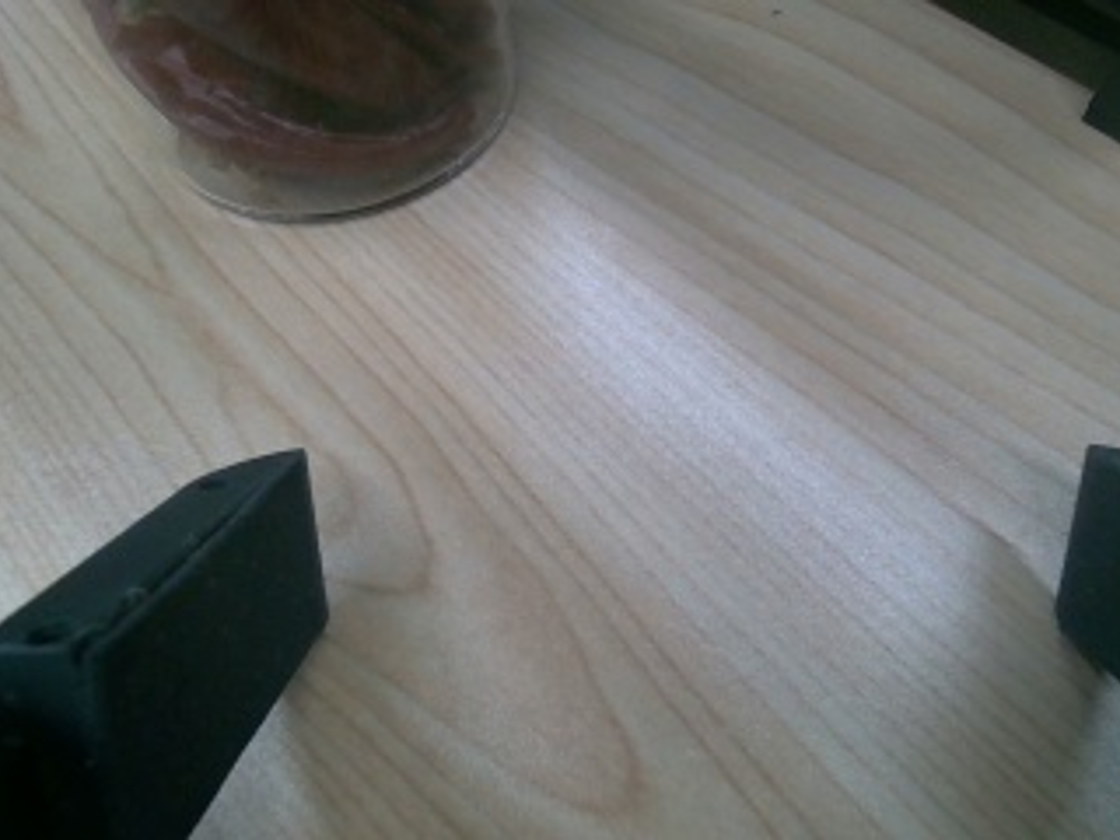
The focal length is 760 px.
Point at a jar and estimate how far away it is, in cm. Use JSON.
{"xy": [334, 99], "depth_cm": 11.1}
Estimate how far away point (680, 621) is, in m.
0.095
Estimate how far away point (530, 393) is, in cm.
11.0
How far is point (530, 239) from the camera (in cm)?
12.3
